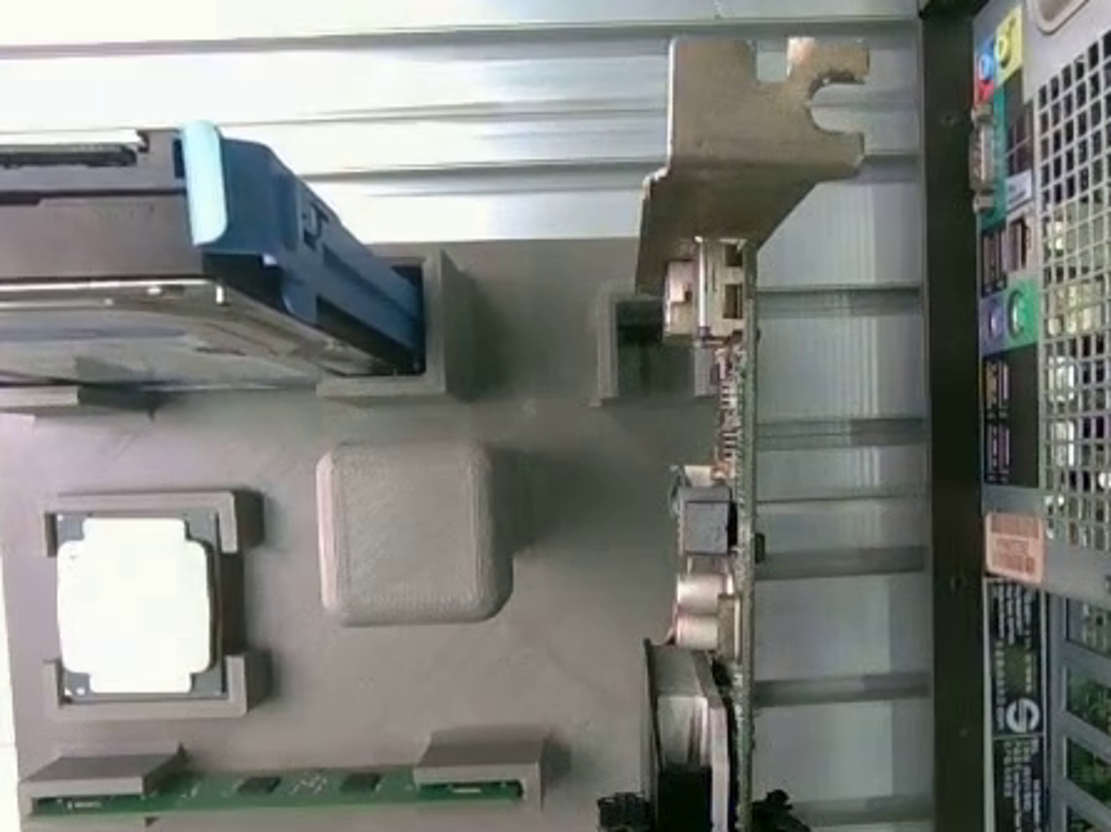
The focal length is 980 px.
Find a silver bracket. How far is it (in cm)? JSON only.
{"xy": [733, 133], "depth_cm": 10.9}
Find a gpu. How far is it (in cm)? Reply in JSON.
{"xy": [708, 546], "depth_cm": 14.9}
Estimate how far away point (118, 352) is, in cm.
20.2
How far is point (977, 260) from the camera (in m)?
0.282
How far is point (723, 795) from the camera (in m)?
0.138
